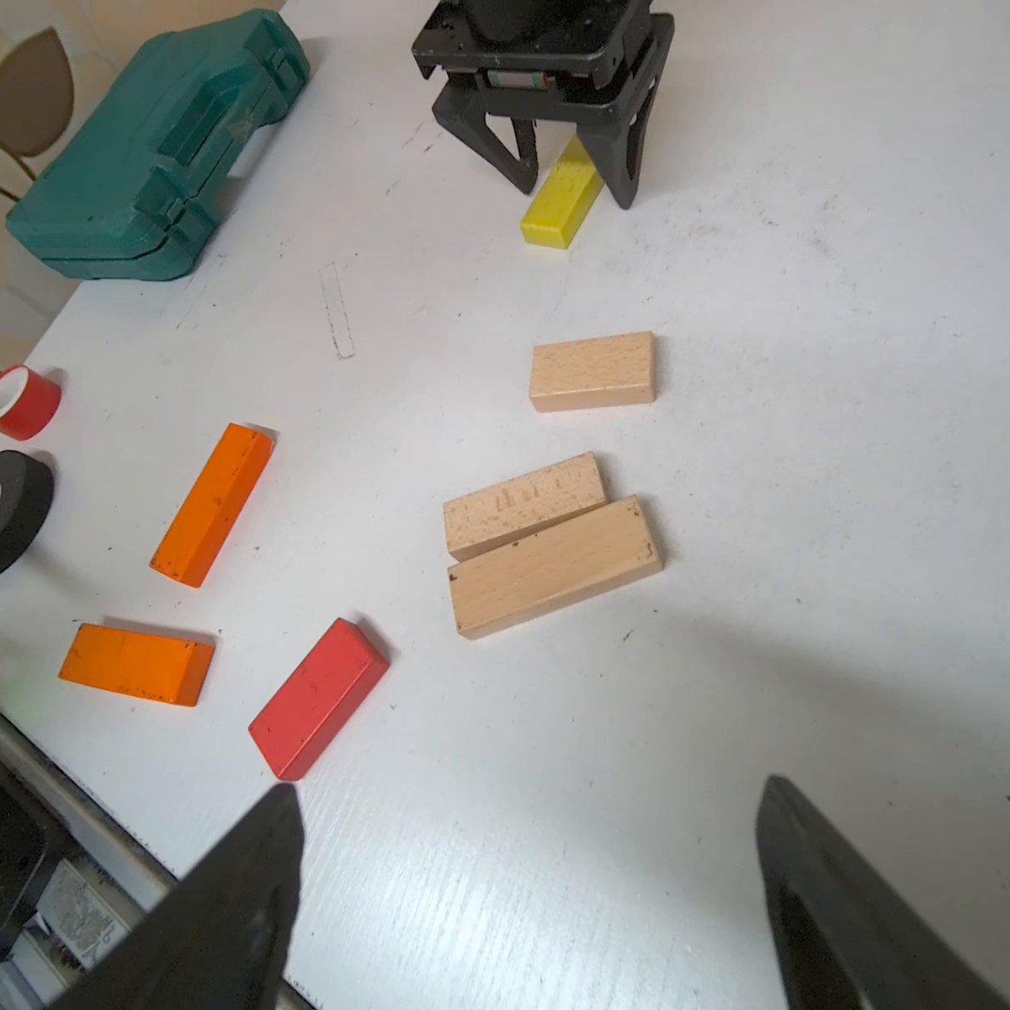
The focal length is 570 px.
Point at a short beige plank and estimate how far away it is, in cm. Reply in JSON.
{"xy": [588, 555], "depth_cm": 23.8}
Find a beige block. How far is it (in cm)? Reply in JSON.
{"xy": [582, 373], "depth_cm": 27.7}
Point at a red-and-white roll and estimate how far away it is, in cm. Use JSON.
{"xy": [22, 397], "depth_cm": 43.7}
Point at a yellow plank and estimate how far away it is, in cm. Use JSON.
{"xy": [571, 187], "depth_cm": 33.8}
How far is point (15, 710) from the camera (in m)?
0.33
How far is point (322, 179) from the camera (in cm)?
46.2
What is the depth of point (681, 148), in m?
0.34
